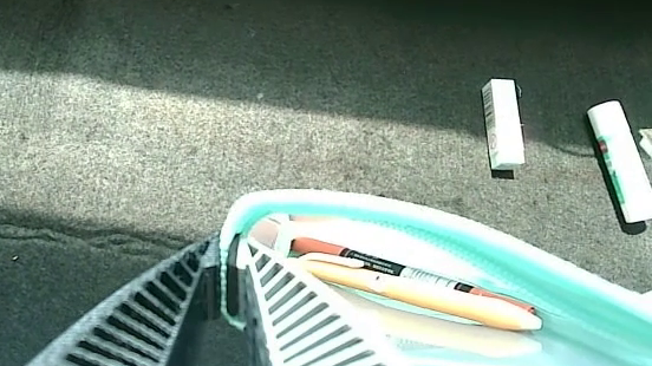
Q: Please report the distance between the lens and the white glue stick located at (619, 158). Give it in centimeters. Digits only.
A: 33.6
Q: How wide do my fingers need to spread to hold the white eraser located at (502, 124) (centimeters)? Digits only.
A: 2.2
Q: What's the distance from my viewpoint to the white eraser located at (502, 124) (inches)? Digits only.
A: 13.2
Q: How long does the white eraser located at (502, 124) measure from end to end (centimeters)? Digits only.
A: 6.2
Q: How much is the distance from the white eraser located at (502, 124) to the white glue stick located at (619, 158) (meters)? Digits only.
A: 0.076
